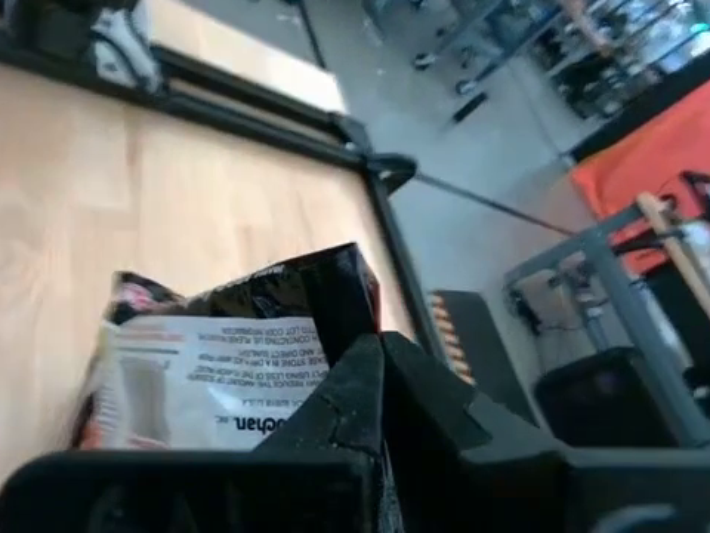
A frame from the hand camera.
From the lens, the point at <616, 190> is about 4.4 m away.
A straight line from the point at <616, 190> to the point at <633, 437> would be 3.0 m long.
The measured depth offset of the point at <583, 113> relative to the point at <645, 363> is 3.6 m.
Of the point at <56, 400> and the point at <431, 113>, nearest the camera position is the point at <56, 400>.
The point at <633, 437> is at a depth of 2.1 m.
